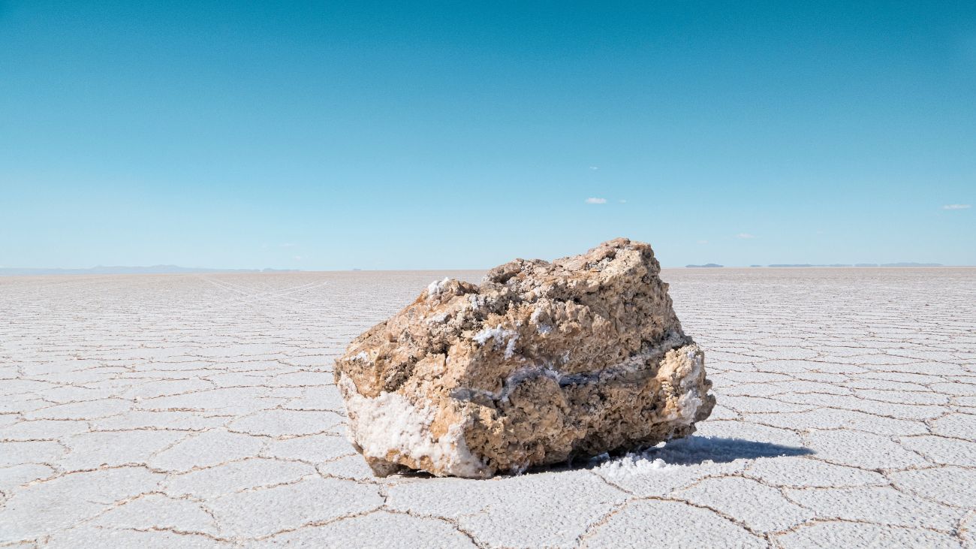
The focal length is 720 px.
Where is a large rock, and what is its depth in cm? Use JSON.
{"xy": [525, 367], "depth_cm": 242.6}
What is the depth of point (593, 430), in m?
2.50
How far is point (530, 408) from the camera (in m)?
2.37
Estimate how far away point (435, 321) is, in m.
2.44
